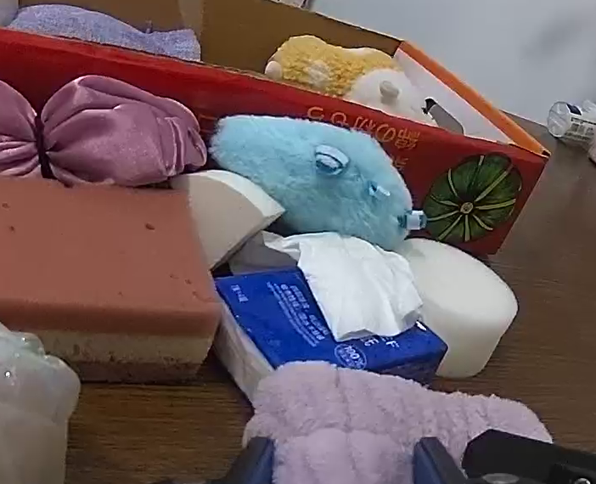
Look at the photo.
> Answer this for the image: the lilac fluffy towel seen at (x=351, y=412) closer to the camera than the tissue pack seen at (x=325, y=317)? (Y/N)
Y
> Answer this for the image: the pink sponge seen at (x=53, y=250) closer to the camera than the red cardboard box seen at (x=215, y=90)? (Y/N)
Y
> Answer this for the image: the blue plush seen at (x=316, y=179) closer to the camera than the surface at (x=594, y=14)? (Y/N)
Y
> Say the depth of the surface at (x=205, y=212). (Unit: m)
Maybe 0.236 metres.
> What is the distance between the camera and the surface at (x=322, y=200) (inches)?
That's 9.3 inches.
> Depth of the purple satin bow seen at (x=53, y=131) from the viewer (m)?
Estimated at 0.219 metres.
